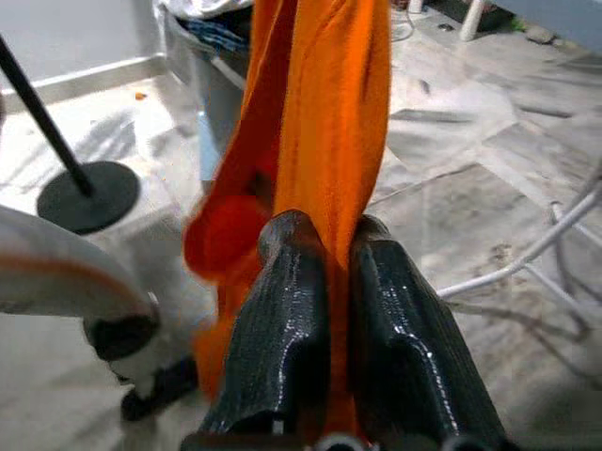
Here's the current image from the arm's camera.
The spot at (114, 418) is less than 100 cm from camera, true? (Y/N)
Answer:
Y.
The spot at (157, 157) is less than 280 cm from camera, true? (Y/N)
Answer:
Y.
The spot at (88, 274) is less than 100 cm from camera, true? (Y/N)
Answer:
Y.
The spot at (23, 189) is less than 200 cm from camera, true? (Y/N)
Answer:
Y.
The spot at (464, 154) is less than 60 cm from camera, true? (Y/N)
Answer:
N.
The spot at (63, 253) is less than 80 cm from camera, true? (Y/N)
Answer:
Y.
